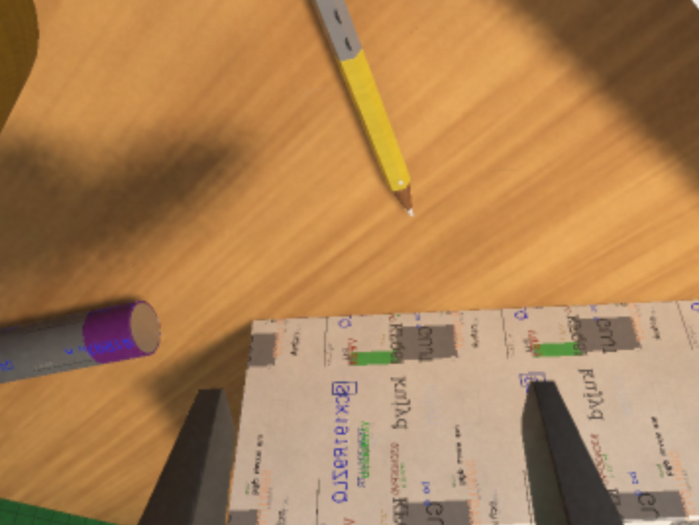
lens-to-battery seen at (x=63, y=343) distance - 27 cm
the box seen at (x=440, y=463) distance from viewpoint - 24 cm
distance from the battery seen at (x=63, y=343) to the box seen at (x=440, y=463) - 14 cm
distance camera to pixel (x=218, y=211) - 24 cm
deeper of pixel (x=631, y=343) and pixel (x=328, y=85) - Pixel (x=631, y=343)
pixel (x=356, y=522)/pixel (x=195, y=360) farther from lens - Pixel (x=195, y=360)
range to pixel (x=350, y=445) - 25 cm
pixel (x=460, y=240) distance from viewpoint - 25 cm
